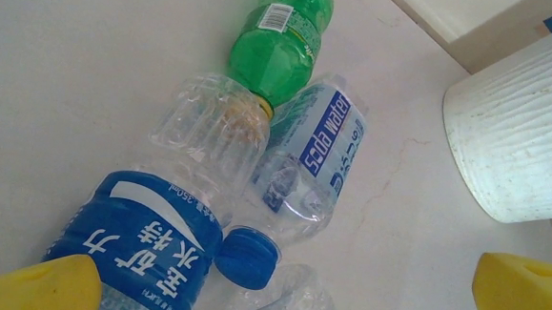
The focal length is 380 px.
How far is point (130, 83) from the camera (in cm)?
22.5
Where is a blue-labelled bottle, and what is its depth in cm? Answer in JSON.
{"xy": [145, 249], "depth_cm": 13.7}
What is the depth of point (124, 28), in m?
0.236
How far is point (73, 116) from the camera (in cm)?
19.7
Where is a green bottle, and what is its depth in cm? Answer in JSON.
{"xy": [283, 39], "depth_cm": 24.8}
